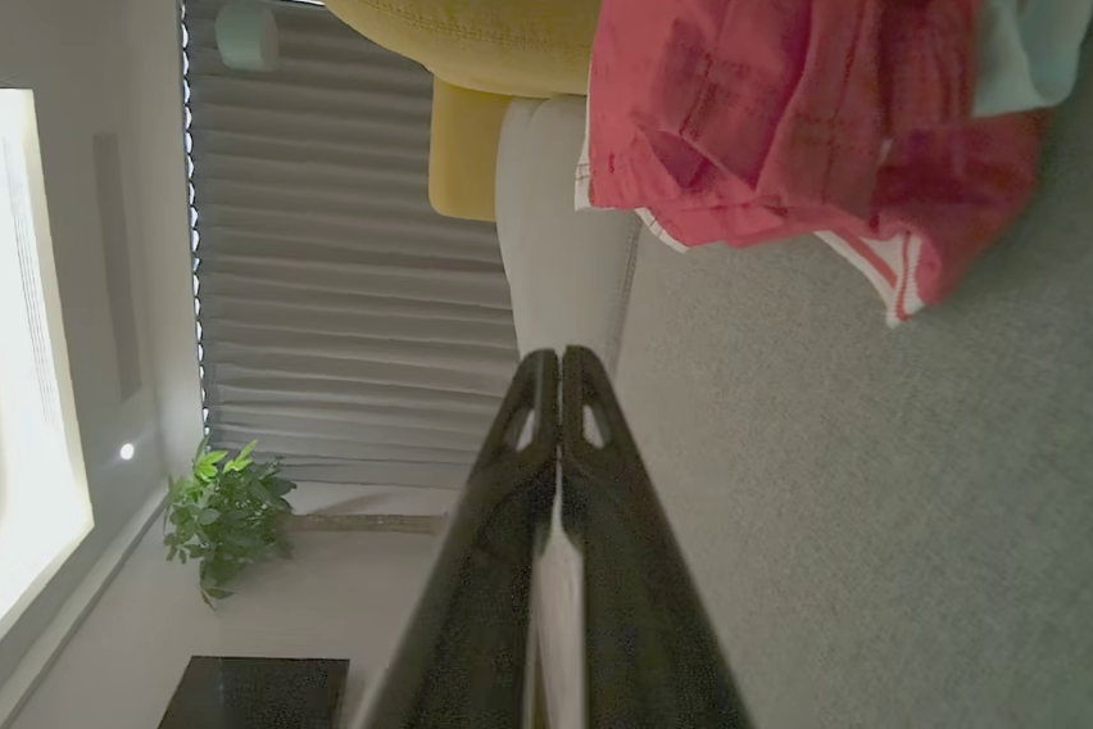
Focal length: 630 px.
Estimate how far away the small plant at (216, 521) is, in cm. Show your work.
Physical size: about 78.1 cm
Edge pixels: (173, 560), (282, 464)
Size in pixels = sqrt((282 - 173)^2 + (560 - 464)^2) = 145 px
Distance from the camera = focal length * physical size / size in pixels = 630 * 78.1 / 145 = 339.3 cm
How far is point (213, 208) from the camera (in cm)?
370.6
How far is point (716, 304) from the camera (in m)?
0.285
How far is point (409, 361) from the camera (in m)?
4.146
